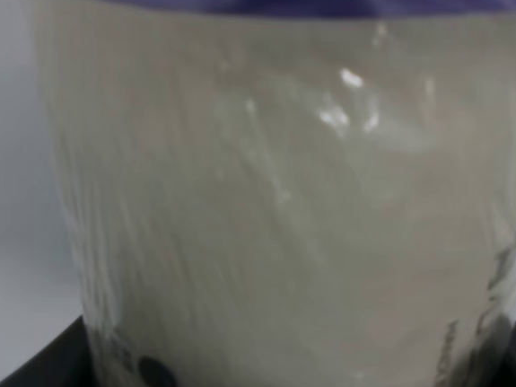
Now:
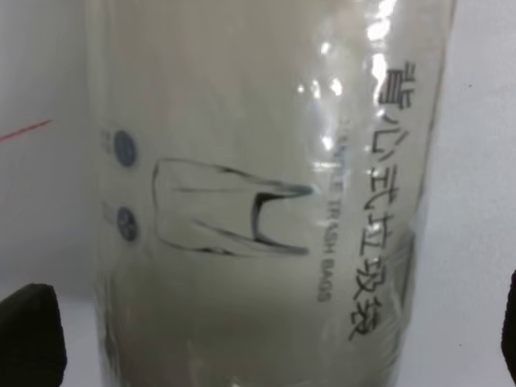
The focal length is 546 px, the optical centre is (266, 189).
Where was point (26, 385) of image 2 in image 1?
on the gripper
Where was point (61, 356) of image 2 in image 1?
on the gripper
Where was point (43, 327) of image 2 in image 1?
on the gripper
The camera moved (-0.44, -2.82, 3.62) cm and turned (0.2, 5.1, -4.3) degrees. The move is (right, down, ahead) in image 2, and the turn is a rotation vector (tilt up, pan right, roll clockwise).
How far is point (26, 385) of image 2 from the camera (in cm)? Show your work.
Match in image 1: it moves with the camera, so can't triangulate
Depth by eye ~ 10.4 cm
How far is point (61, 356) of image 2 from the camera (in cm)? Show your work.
Match in image 1: it moves with the camera, so can't triangulate
Depth by eye ~ 12.0 cm
